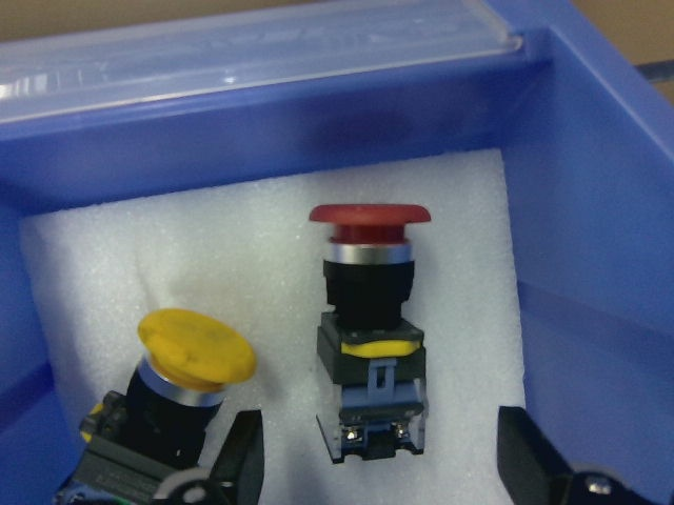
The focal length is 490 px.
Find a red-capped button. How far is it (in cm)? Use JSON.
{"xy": [361, 223], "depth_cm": 15.1}
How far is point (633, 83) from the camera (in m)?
0.120
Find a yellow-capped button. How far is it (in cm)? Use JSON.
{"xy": [200, 352], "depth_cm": 15.0}
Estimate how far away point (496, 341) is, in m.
0.190
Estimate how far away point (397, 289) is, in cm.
15.4
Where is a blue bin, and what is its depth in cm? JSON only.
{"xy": [291, 89], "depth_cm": 13.4}
